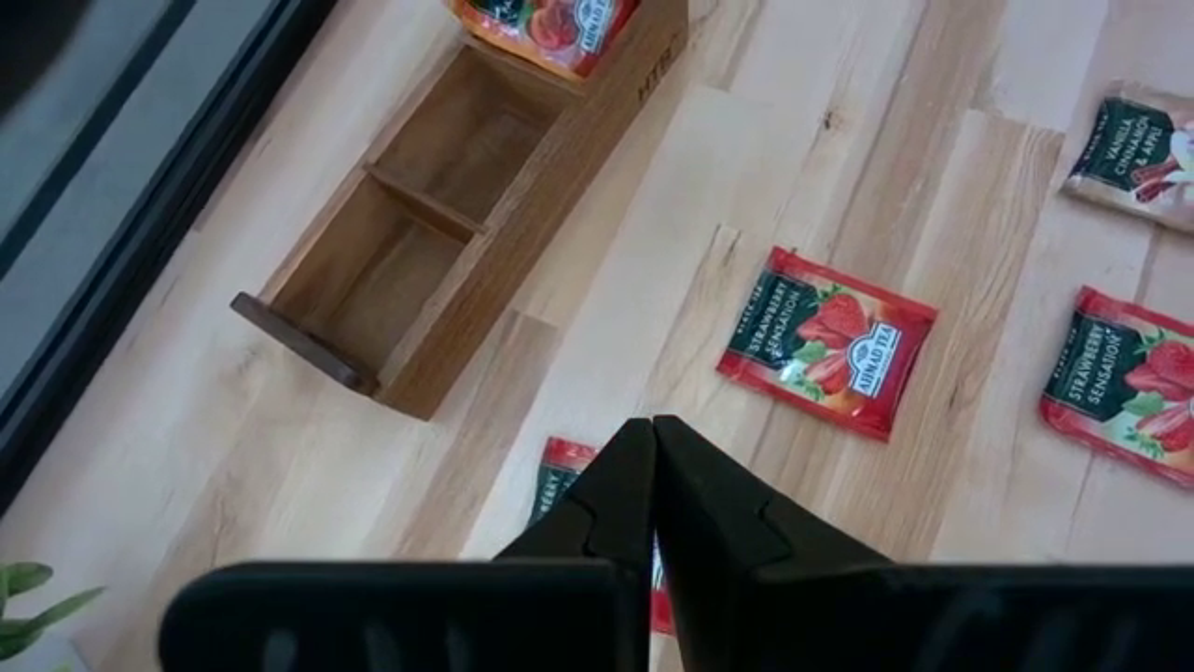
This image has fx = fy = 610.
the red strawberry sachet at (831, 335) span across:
7.4 cm
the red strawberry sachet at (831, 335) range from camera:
26.4 cm
